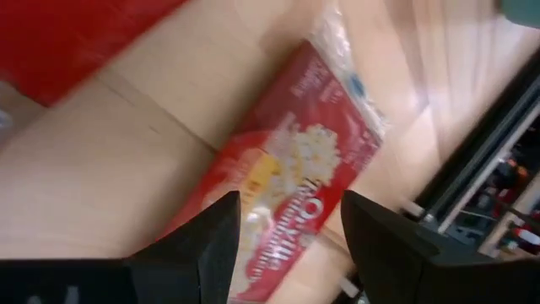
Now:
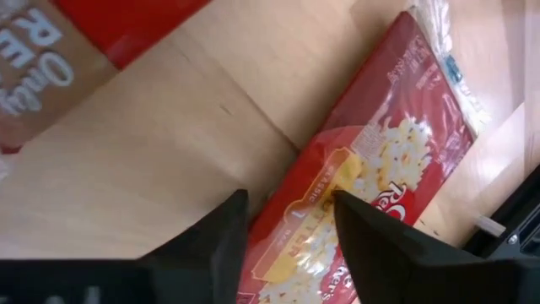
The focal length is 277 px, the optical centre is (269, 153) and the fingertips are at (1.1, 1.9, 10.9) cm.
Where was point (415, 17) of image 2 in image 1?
[313, 43]
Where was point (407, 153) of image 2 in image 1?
[317, 154]
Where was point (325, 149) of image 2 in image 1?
[240, 150]
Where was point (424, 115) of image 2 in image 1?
[330, 123]
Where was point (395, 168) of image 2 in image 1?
[308, 167]
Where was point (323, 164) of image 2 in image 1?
[239, 162]
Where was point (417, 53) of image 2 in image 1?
[318, 72]
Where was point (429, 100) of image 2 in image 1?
[332, 111]
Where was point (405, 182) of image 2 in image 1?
[318, 179]
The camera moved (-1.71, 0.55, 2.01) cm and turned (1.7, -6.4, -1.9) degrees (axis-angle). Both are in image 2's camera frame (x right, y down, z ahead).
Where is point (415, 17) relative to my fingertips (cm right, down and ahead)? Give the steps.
Match in image 1: (313, 43)
Lens distortion: small
Corrected for the turn = (313, 43) rotated by (-1.7, 6.4, 1.9) degrees = (348, 52)
Shift in x = 348 - 415 = -67 px
Pixels from centre = 348 - 269 = 79 px
Depth = (focal length · move right - pixels from centre · move ahead) / shift = (277 · (-1.71) - 79 · 2.01) / (-67) = (-473.67 - 158.79) / (-67) = -632.46 / (-67) = 9.4 cm
Right of the camera = (x - centre x) · depth / focal length = (415 - 269) · 9.4 / 277 = 5.0 cm
Down from the camera = (y - centre y) · depth / focal length = (17 - 153) · 9.4 / 277 = -4.6 cm
From the fingertips = (right, down, depth) - fingertips = (5.0, -4.6, 9.4) - (1.1, 1.9, 10.9) = (3.9, -6.5, -1.5) cm
Would the fingertips close on that exact spot? no
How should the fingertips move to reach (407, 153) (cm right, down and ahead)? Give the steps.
Match in image 1: (317, 154)
Lens distortion: small
Corrected for the turn = (317, 154) rotated by (-1.7, 6.4, 1.9) degrees = (349, 165)
Shift in x = 349 - 407 = -58 px
Pixels from centre = 349 - 269 = 80 px
Depth = (focal length · move right - pixels from centre · move ahead) / shift = (277 · (-1.71) - 80 · 2.01) / (-58) = (-473.67 - 160.8) / (-58) = -634.47 / (-58) = 10.9 cm
Right of the camera = (x - centre x) · depth / focal length = (407 - 269) · 10.9 / 277 = 5.4 cm
Down from the camera = (y - centre y) · depth / focal length = (153 - 153) · 10.9 / 277 = 0.0 cm
From the fingertips = (right, down, depth) - fingertips = (5.4, 0.0, 10.9) - (1.1, 1.9, 10.9) = (4.3, -1.9, 0.0) cm
Would the fingertips close on that exact spot? maybe
